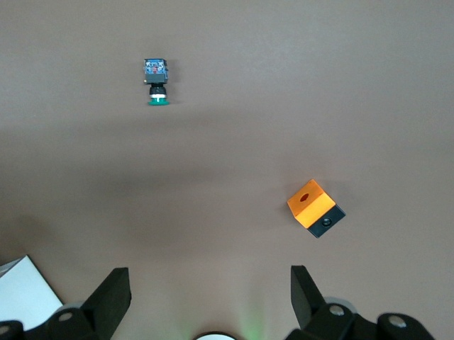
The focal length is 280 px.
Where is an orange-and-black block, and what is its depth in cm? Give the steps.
Location: (314, 209)
Edges: (298, 191), (330, 227)
Size in pixels = √((330 − 298)² + (227 − 191)²) = 48 px
Actual size ≈ 9.2 cm
Depth = focal length × actual size / size in pixels = 280 × 9.2 / 48 = 53.7 cm
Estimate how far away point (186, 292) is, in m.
0.649
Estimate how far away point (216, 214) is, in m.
0.586
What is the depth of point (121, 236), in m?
0.601
